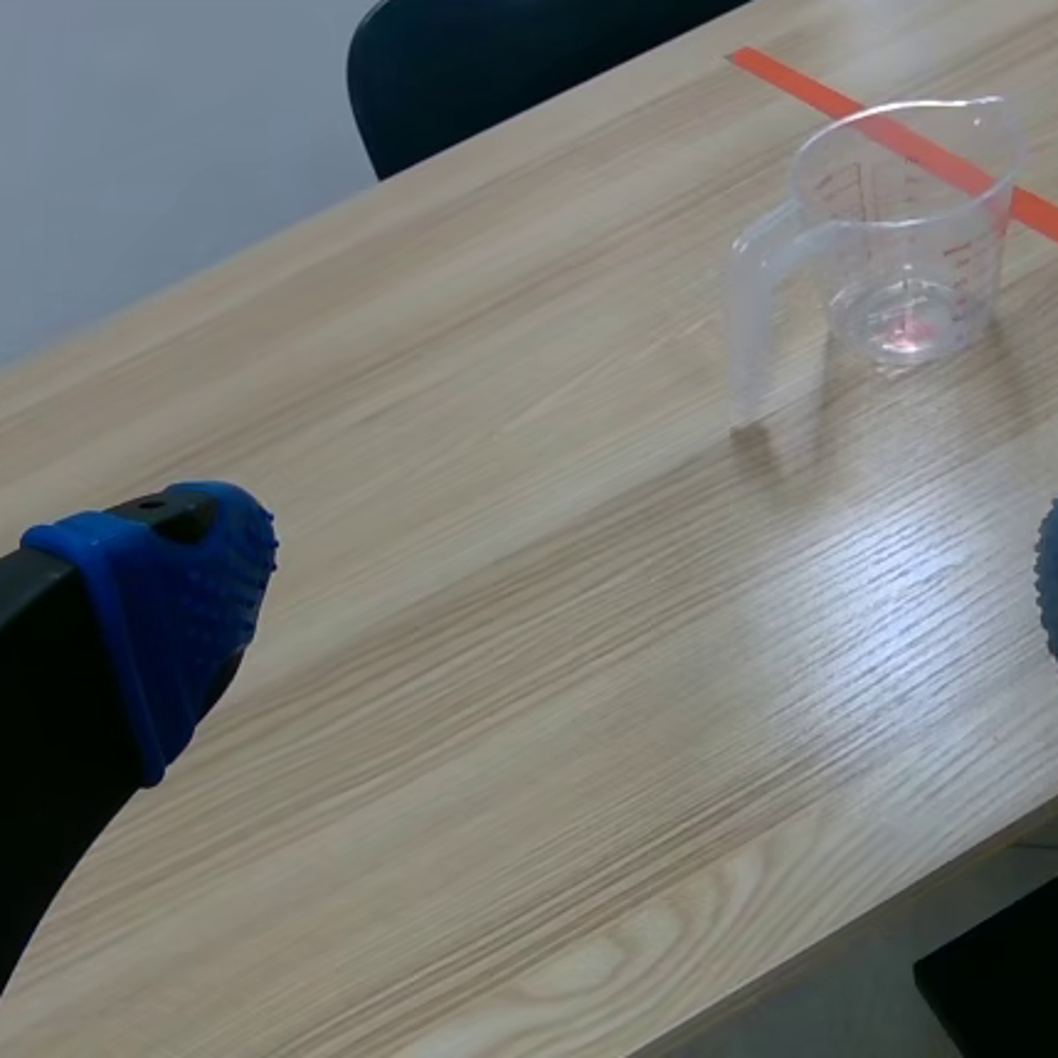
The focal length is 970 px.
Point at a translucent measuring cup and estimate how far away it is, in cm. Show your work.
Pixel: (898, 193)
Opposite edges: (828, 125), (909, 364)
Apparent size = √((909 - 828)² + (364 - 125)²) = 252 px
Physical size ≈ 11.1 cm
Distance from the camera = focal length × physical size / apparent size = 970 × 11.1 / 252 = 42.7 cm
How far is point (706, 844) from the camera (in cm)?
31.0
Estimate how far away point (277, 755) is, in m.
0.38
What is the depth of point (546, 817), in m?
0.33
